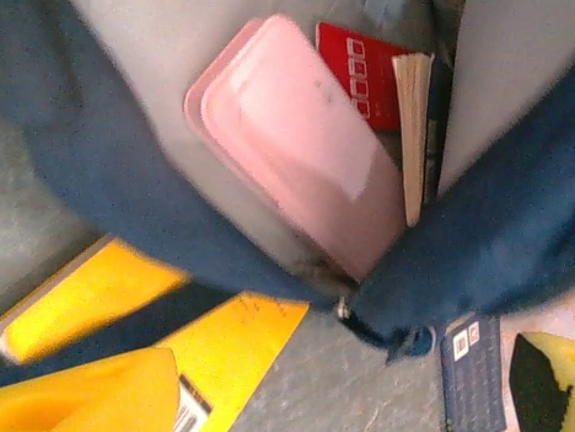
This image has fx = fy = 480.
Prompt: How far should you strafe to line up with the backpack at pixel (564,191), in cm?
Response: Right by 8.2 cm.

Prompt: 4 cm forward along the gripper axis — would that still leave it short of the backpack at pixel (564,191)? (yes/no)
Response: Yes.

